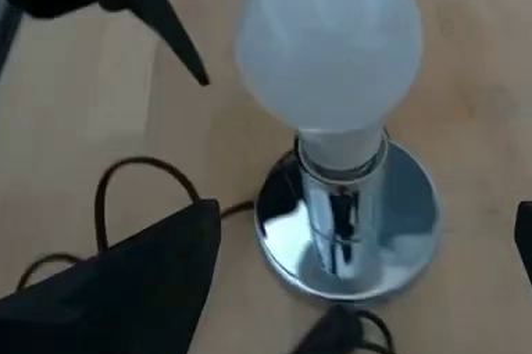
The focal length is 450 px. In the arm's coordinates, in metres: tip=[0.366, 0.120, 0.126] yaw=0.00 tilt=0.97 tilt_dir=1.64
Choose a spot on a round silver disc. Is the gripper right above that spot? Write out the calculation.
Round silver disc: pixel (349, 231)
Where the gripper would land: (370, 331)
Offset right in the picture ≈ -0.008 m
Offset up in the picture ≈ 0.039 m
Picture right, in the arm's axes = (cos(yaw), sin(yaw)) = (cos(0.00), sin(0.00)) = (1.000, 0.000)
Picture up, in the arm's axes = (-sin(yaw), cos(yaw)) = (0.000, 1.000)
Move = offset right · picture right + offset up · picture up = -0.008 · (1.000, 0.000) + 0.039 · (0.000, 1.000) = (-0.008, 0.039) m
Goal = tip + move = (0.366, 0.120) + (-0.008, 0.039) = (0.358, 0.159) m
Length of the move = √((-0.008)² + 0.039²) = 0.040 m
Lined up (within 0.02 m)? 0.040 ≥ 0.02, so no
